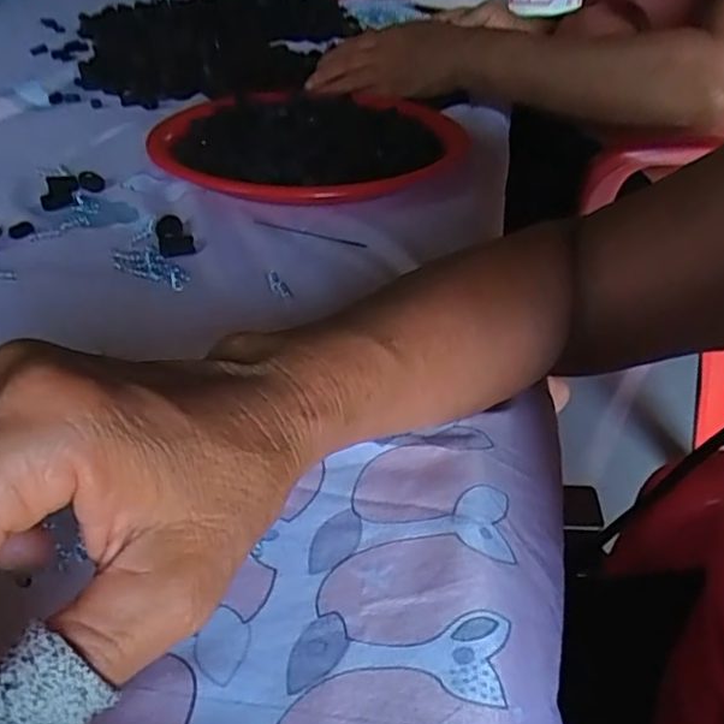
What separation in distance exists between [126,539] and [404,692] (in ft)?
0.324

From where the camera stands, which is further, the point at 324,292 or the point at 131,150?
the point at 131,150

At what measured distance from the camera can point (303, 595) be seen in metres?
0.233

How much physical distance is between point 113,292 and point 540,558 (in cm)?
27.9

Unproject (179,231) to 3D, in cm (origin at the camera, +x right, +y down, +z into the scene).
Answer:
(-12.6, -9.0, 46.7)

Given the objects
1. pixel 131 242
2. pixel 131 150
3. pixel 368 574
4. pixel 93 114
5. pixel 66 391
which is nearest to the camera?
pixel 66 391

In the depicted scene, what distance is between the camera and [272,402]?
0.204 metres

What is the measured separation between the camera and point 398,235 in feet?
1.560

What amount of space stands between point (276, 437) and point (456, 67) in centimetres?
60.9

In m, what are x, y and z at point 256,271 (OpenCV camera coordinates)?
(-0.065, -0.056, 0.419)

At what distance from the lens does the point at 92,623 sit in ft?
0.506

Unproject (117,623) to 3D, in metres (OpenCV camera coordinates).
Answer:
(-0.056, 0.060, 0.156)

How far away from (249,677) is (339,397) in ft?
0.297

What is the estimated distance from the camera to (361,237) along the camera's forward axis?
1.524ft

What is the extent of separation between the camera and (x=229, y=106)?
63.1 cm

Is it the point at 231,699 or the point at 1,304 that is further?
the point at 1,304

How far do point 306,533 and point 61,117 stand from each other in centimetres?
58.8

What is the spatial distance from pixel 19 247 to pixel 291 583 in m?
0.317

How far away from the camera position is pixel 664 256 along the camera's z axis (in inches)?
11.25

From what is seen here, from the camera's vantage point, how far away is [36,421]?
0.146 m

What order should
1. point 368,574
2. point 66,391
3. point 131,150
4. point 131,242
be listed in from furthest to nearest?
point 131,150
point 131,242
point 368,574
point 66,391

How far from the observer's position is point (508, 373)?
297 millimetres

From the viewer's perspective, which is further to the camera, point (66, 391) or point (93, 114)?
point (93, 114)
